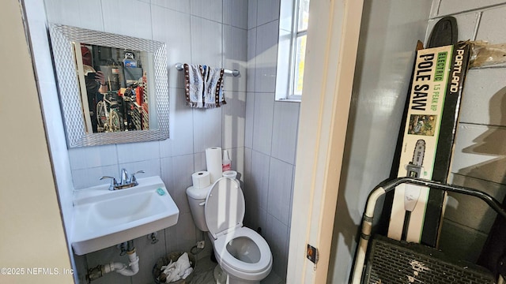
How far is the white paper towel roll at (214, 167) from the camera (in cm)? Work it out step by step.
Endpoints: (211, 147), (213, 182)
Physical size ≈ 31.1 cm
Size in pixels = √((213 − 211)² + (182 − 147)²) = 35 px
Focal length ≈ 200 px
Depth = focal length × physical size ÷ size in pixels = 200 × 31.1 ÷ 35 = 177.7 cm
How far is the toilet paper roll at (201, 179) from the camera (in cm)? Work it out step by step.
Endpoints: (191, 179), (210, 179)
Physical size ≈ 15.4 cm
Size in pixels = 210 − 191 = 19 px
Depth = focal length × physical size ÷ size in pixels = 200 × 15.4 ÷ 19 = 162.1 cm
